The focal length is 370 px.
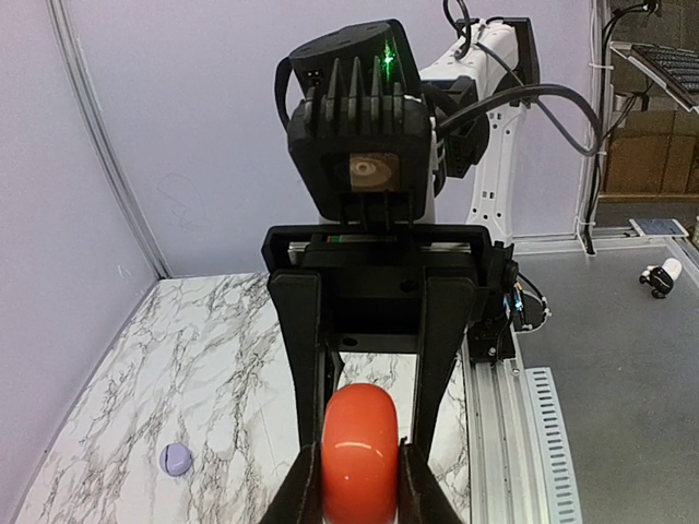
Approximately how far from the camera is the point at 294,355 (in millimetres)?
132

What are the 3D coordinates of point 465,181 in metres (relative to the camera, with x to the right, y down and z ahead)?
(0.208, -0.167, 0.668)

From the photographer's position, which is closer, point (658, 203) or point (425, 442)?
point (425, 442)

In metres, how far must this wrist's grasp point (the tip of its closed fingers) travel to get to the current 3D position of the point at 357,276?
0.073

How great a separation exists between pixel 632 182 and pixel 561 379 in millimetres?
2461

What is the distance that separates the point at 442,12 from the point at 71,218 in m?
0.818

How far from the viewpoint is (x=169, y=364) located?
60.4 centimetres

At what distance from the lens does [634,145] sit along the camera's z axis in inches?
75.61

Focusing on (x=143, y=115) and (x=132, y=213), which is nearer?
(x=143, y=115)

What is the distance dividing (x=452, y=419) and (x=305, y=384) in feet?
1.214

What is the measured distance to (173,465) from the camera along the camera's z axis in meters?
0.419

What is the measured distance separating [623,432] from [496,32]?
19.71 inches

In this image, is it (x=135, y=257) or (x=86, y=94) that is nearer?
(x=86, y=94)

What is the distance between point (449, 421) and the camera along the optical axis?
433 millimetres

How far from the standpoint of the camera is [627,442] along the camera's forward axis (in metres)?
0.343

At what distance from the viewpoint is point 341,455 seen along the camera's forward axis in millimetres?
81

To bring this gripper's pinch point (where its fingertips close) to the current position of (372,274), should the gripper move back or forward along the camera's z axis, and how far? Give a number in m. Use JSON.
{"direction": "forward", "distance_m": 0.052}

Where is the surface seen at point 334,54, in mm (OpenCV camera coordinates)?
(-10, -104, 157)

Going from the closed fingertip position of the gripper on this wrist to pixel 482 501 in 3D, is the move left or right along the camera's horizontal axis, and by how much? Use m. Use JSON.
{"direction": "right", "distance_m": 0.140}

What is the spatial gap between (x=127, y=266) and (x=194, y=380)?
407 mm

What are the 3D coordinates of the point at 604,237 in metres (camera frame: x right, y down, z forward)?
(0.533, -0.069, 0.667)

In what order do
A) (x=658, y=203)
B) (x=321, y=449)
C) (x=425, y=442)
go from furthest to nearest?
(x=658, y=203) > (x=425, y=442) > (x=321, y=449)

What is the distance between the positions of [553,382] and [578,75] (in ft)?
1.687

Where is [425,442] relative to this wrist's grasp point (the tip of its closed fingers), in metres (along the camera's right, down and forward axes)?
(0.023, 0.007, 0.024)

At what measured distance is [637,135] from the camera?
1875 millimetres

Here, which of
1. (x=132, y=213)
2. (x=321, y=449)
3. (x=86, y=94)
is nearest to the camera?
(x=321, y=449)

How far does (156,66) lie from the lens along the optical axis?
587mm
